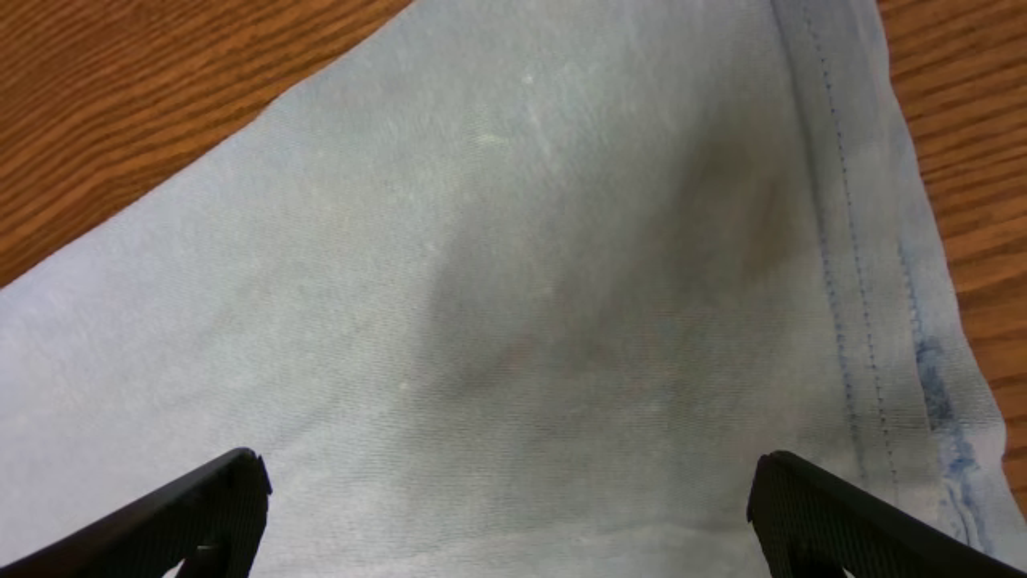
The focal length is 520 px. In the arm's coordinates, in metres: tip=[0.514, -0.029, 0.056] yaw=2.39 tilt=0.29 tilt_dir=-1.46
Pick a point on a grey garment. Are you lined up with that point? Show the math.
Grey garment: at (543, 275)
Going straight down, the gripper lands at: (554, 360)
Offset right in the image ≈ -0.004 m
Offset up in the image ≈ 0.025 m
Image right, in the arm's axes = (cos(yaw), sin(yaw)) = (cos(2.39), sin(2.39)) = (-0.731, 0.683)
Image up, in the arm's axes = (-sin(yaw), cos(yaw)) = (-0.683, -0.731)
Move = offset right × image right + offset up × image up = -0.004 × (-0.731, 0.683) + 0.025 × (-0.683, -0.731) = (-0.014, -0.021) m
Goal = tip + move = (0.514, -0.029) + (-0.014, -0.021) = (0.500, -0.050) m
Distance to move = √((-0.014)² + (-0.021)²) = 0.025 m
Lined up (within 0.02 m)? 0.025 ≥ 0.02, so no
